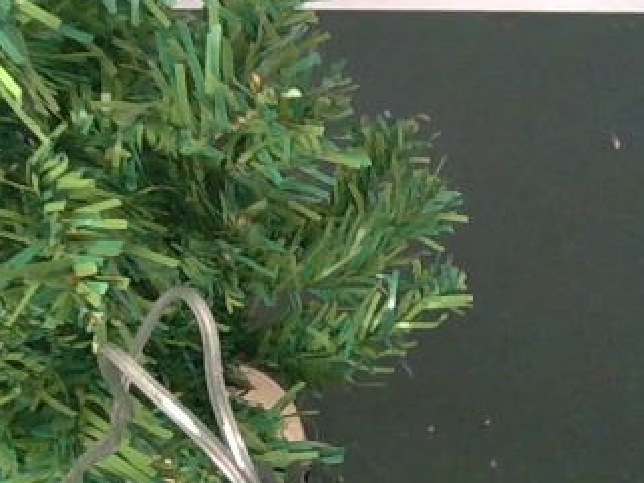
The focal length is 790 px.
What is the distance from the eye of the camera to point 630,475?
1.395ft

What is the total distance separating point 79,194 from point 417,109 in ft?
1.502

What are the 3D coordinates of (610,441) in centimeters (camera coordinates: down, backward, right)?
(10.8, -43.7, 15.4)

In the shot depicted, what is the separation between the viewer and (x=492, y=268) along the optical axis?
1.671ft

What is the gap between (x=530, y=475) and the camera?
43.0 centimetres

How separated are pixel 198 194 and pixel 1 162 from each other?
1.88 inches

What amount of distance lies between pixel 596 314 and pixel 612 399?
2.14 inches

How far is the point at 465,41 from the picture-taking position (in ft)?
2.085

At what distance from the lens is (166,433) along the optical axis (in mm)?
180

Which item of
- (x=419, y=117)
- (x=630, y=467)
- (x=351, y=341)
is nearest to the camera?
(x=351, y=341)

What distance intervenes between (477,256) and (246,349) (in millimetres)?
275

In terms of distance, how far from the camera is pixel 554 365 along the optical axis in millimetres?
467

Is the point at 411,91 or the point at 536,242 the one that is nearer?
the point at 536,242

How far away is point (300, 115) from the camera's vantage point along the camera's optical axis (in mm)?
194

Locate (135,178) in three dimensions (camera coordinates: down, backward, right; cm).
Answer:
(-1.5, -18.5, -4.4)

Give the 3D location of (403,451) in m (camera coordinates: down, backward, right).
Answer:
(0.117, -0.444, 0.045)

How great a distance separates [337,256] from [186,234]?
3.06 inches

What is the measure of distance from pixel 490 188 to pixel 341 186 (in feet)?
0.958

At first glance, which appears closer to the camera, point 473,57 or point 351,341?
point 351,341

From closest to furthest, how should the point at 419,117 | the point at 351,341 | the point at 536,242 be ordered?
the point at 351,341 → the point at 536,242 → the point at 419,117

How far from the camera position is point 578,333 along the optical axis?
1.564 feet

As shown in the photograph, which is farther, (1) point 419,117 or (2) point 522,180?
(1) point 419,117

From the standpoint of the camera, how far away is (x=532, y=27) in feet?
2.088
